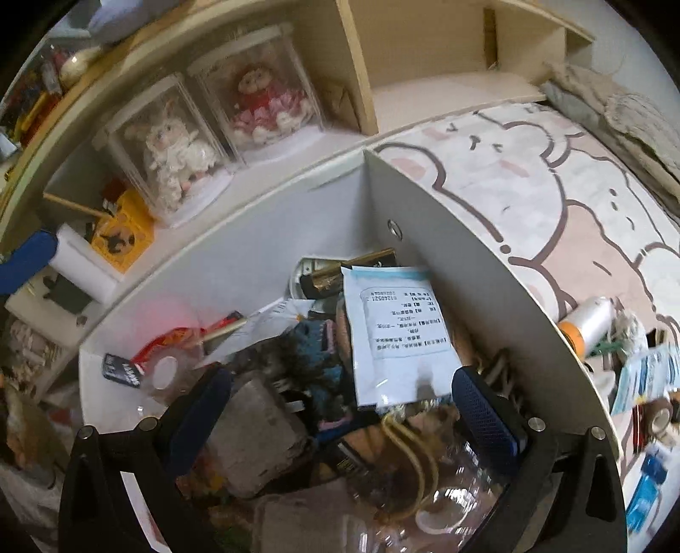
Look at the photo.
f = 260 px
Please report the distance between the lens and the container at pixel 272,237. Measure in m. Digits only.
0.194
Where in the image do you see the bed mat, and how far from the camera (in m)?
532,199, 0.271 m
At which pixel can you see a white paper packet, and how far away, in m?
396,335, 0.148 m
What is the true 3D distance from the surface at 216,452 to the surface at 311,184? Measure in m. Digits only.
0.200
